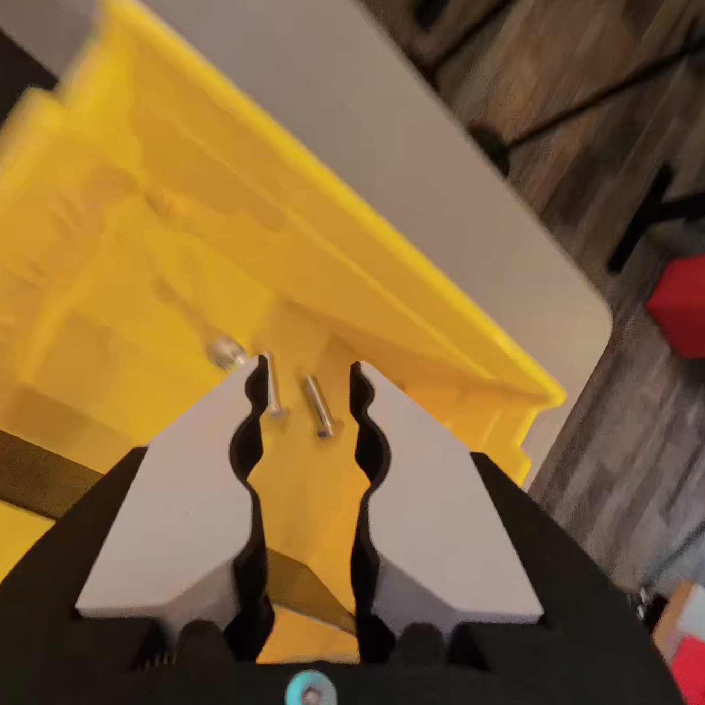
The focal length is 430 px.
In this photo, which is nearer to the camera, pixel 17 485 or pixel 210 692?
pixel 210 692

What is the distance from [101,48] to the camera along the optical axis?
0.12 metres

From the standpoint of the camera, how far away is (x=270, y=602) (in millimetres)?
166

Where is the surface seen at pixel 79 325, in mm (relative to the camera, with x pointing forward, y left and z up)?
(196, 132, 12)

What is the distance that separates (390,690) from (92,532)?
2.15 inches

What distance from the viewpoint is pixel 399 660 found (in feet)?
0.17

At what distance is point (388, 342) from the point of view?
231 mm

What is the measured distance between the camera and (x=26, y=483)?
14.2 cm

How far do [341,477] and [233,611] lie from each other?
200 millimetres

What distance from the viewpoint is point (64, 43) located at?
199mm

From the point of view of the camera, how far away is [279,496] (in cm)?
24.3

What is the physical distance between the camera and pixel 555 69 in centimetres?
191.4

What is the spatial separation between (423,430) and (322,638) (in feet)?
0.59

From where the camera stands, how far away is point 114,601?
0.06 meters

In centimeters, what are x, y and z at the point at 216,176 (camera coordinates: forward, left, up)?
(16.6, 5.2, 6.4)

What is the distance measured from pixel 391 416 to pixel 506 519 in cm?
3.6

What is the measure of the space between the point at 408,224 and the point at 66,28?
7.69 inches

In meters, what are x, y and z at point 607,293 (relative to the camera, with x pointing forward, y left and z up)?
(2.110, -1.135, 0.239)

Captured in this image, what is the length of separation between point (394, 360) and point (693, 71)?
2830 millimetres
